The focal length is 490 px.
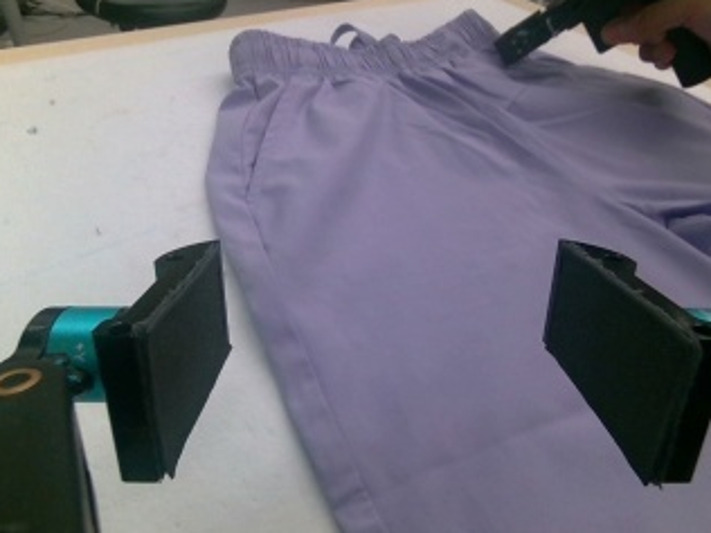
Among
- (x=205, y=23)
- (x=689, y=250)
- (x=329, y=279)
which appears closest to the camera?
(x=329, y=279)

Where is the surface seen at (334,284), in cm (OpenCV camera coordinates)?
(-1.0, 0.8, 21.8)

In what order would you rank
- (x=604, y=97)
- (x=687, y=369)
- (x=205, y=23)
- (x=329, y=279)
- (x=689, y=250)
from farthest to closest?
(x=205, y=23) > (x=604, y=97) > (x=689, y=250) > (x=329, y=279) > (x=687, y=369)

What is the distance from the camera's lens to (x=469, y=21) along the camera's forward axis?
42.5cm

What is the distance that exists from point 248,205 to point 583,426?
7.07 inches

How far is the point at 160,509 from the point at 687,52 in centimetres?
41.8

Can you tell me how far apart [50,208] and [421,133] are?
0.725ft

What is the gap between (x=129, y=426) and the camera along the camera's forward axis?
0.072m

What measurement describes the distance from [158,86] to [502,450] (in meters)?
0.305

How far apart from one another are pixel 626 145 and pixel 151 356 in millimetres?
364

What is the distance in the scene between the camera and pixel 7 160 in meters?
0.251

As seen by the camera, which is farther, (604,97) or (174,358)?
(604,97)

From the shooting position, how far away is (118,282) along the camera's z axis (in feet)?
0.669

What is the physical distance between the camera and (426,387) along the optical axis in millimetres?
187

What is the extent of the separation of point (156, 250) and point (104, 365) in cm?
16.1

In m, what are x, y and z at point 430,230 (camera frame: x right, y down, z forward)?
(0.039, -0.019, 0.254)

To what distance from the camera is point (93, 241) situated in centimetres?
21.8

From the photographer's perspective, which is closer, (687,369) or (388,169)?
(687,369)

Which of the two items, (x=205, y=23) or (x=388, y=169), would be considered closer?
(x=388, y=169)

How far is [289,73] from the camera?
0.355 m

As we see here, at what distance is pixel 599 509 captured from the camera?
16.3 centimetres

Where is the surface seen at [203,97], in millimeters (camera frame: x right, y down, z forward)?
(-102, -113, 324)

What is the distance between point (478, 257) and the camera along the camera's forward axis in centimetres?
24.4
